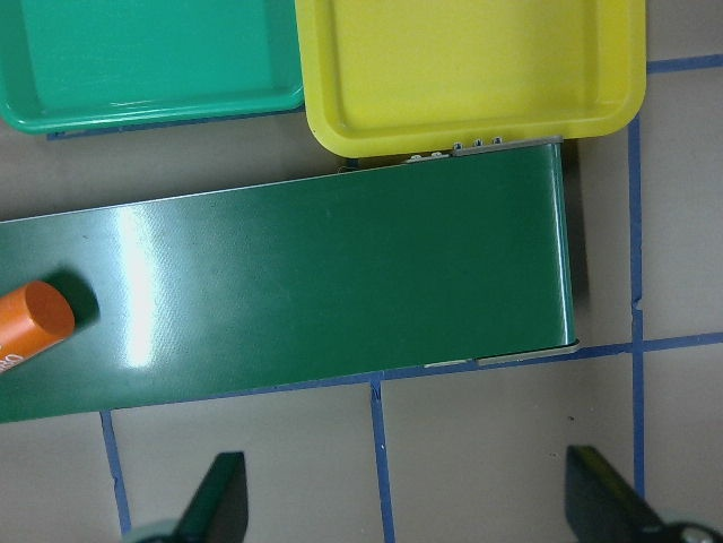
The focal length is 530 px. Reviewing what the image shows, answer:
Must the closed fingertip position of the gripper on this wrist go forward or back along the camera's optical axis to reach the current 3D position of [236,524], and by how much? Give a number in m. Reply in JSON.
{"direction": "back", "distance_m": 0.025}

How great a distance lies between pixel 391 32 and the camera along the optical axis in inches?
16.74

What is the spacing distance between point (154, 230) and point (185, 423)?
0.196 meters

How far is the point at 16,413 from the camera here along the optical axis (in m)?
0.402

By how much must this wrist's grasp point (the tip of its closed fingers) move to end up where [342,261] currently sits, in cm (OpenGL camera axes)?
(-2.7, 6.5, -22.7)

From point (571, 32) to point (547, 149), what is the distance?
0.125 m

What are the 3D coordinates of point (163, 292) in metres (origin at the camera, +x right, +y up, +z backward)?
(-0.149, -0.015, -0.390)

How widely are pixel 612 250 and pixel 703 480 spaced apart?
248 millimetres

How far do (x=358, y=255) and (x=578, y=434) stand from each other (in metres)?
0.282

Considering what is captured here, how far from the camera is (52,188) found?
443 mm

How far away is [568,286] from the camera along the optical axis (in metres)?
0.393

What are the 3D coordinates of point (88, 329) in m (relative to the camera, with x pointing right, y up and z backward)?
(-0.206, -0.044, -0.394)

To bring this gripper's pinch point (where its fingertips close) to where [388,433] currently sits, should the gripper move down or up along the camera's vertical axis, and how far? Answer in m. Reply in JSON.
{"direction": "down", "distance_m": 0.092}

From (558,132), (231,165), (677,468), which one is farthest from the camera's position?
(677,468)

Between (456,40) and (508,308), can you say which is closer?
(508,308)

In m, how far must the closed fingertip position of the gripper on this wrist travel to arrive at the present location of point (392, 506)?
0.377

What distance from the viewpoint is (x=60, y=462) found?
1.591 feet

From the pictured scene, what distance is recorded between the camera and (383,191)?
379 mm

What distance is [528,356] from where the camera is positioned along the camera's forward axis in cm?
40.1

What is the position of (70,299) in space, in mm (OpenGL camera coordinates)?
(-218, -21, -390)

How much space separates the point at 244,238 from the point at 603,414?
362 mm

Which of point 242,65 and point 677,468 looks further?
point 677,468

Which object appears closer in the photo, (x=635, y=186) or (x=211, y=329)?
(x=211, y=329)

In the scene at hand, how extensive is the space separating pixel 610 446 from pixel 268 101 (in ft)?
1.423

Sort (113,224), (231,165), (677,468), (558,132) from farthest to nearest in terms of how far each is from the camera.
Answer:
(677,468) → (231,165) → (558,132) → (113,224)

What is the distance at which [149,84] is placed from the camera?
1.404 feet

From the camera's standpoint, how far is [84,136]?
436mm
